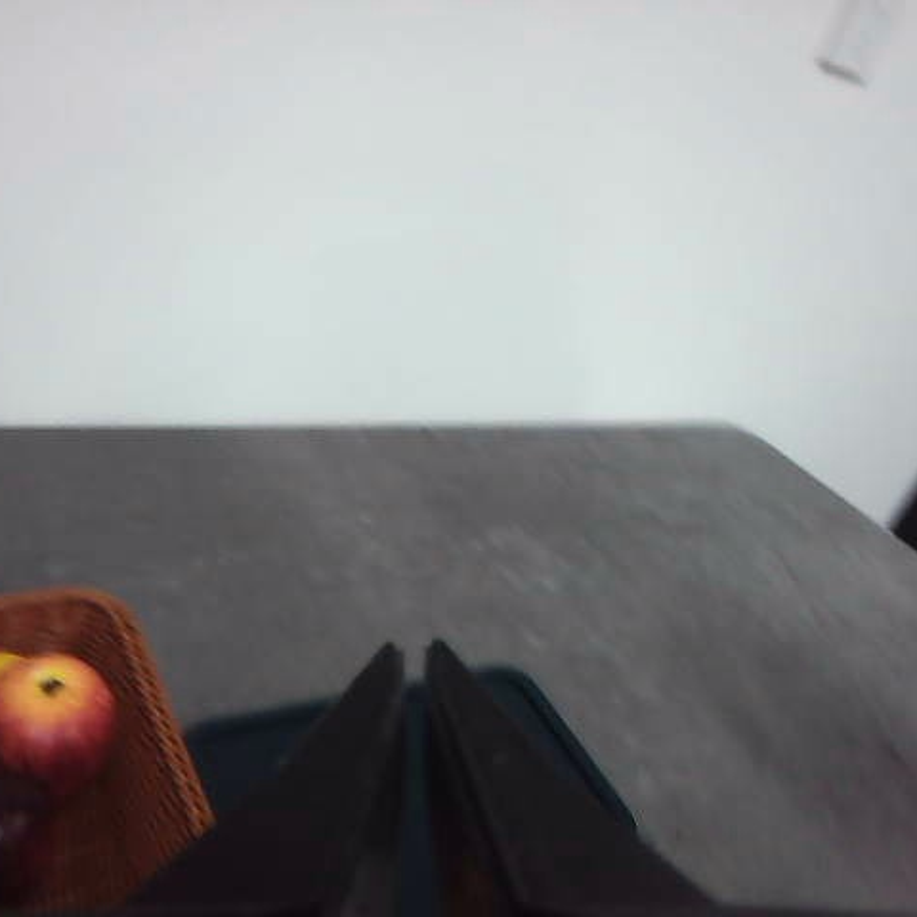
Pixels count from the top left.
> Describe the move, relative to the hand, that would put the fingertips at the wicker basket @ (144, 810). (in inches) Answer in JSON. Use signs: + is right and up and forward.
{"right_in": -5.5, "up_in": -10.1, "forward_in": 9.9}
